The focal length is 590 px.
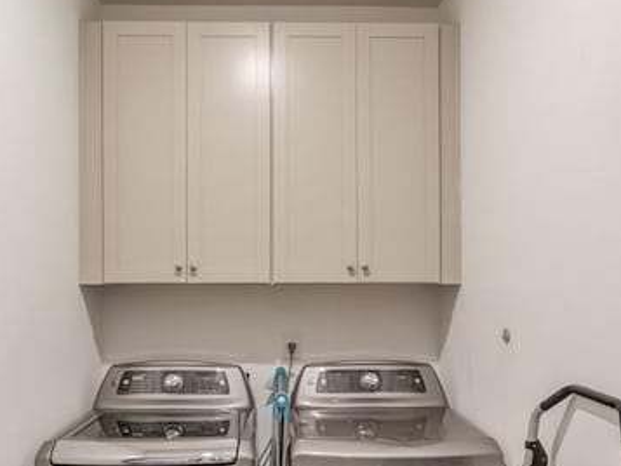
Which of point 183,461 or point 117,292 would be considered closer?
point 183,461

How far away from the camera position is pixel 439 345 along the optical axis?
98.0 inches

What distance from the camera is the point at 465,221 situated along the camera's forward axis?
7.16ft

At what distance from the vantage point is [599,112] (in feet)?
4.20

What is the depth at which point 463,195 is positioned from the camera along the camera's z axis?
2.20 meters

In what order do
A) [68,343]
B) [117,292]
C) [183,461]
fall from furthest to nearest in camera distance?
[117,292]
[68,343]
[183,461]

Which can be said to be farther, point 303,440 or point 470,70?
point 470,70

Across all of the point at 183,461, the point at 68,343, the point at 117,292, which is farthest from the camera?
the point at 117,292

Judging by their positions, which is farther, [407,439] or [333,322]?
[333,322]

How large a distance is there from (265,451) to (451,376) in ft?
2.64

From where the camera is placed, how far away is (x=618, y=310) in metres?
1.18

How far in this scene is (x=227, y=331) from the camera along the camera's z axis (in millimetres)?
2475

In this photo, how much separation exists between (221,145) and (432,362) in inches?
49.6

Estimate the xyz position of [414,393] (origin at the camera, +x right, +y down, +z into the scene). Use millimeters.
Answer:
(417, 646, 2320)

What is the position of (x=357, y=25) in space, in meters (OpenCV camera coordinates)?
(0.18, -0.78, 2.27)

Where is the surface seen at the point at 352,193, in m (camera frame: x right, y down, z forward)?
(0.16, -0.15, 2.24)

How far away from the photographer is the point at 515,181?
67.9 inches

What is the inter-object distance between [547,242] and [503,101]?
533 mm

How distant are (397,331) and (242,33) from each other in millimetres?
1352

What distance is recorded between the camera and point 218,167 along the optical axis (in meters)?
2.23

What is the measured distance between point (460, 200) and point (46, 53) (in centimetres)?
151

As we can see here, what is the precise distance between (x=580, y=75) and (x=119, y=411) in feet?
6.29

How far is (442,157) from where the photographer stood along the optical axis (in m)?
2.27
